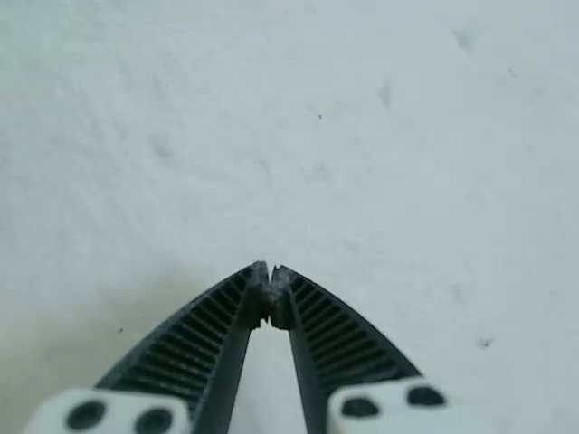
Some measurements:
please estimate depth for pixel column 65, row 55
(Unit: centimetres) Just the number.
22.0
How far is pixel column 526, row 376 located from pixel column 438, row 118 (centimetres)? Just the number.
15.7
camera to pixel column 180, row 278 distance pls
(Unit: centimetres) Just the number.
20.4
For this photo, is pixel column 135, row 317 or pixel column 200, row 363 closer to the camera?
pixel column 200, row 363
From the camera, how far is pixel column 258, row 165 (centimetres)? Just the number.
22.5
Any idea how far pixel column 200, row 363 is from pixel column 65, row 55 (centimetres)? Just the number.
19.8
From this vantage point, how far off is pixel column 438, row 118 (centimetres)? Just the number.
25.4
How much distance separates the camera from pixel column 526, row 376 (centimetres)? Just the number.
22.9
